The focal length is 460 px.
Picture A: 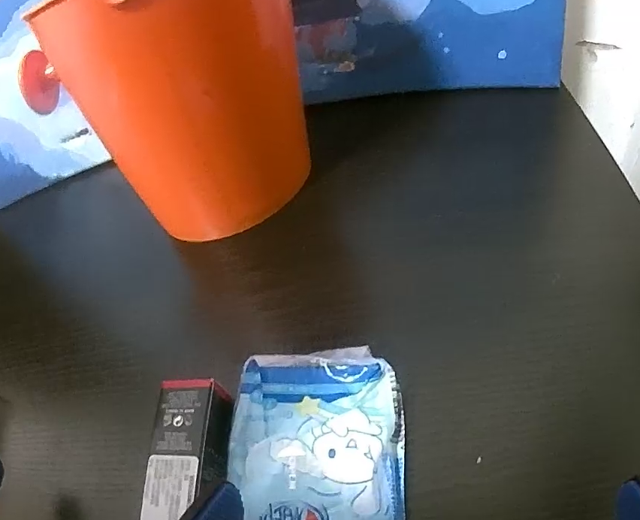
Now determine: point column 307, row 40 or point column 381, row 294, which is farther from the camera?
point column 307, row 40
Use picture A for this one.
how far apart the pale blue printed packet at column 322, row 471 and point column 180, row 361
about 87 mm
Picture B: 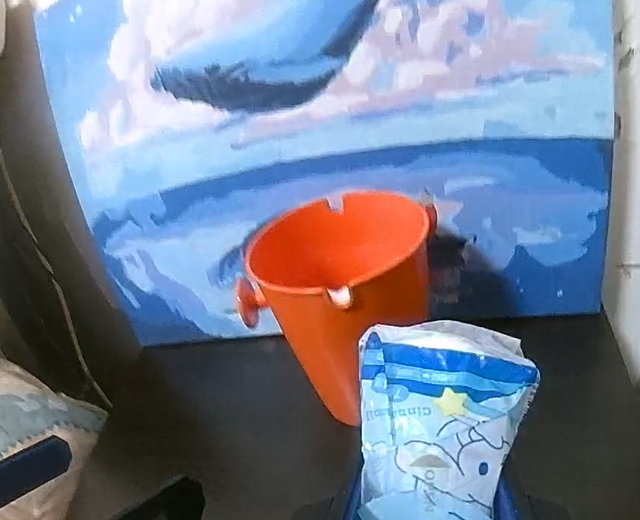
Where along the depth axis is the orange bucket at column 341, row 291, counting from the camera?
about 251 mm
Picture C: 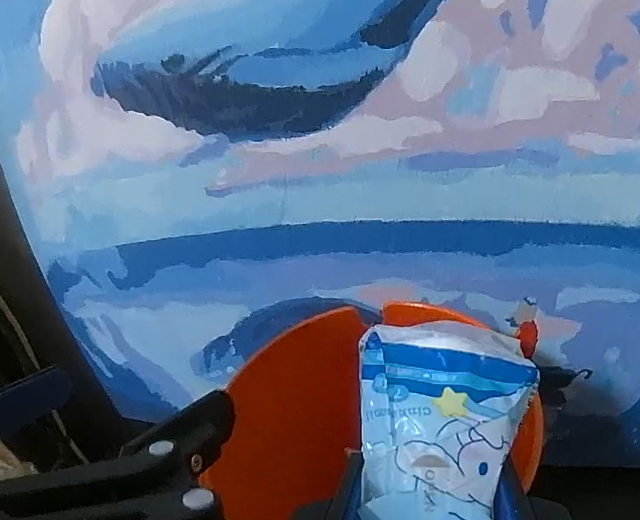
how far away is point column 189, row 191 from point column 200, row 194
about 7 mm
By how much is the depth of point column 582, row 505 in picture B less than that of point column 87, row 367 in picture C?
206 mm
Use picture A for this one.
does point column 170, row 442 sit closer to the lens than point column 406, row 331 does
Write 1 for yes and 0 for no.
1
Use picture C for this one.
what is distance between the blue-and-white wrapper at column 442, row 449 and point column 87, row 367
about 442 mm
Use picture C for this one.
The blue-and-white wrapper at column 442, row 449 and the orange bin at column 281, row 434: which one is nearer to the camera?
the blue-and-white wrapper
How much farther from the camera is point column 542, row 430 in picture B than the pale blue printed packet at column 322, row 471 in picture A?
161 mm
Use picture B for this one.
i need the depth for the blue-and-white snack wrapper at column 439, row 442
about 96 mm
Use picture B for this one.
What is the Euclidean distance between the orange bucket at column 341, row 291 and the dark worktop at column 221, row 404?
about 214 mm
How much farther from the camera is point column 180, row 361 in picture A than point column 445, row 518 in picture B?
101 mm
